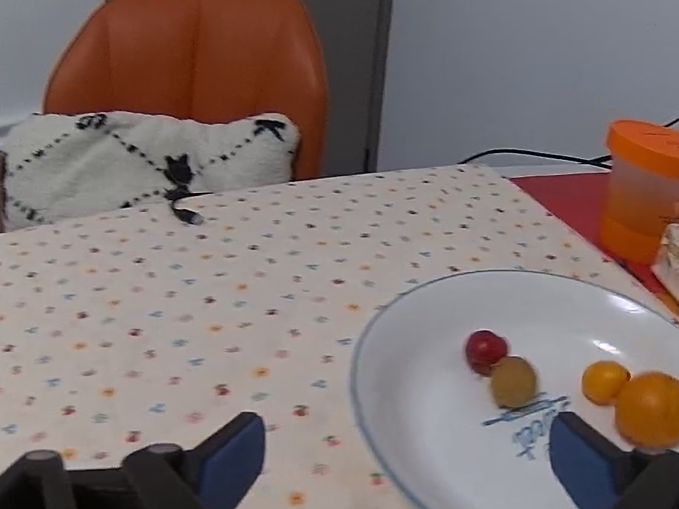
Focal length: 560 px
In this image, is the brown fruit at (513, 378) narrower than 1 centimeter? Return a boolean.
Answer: False
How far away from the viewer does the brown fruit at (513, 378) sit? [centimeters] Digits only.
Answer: 28.1
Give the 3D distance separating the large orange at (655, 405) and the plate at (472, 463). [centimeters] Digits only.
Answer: 9.6
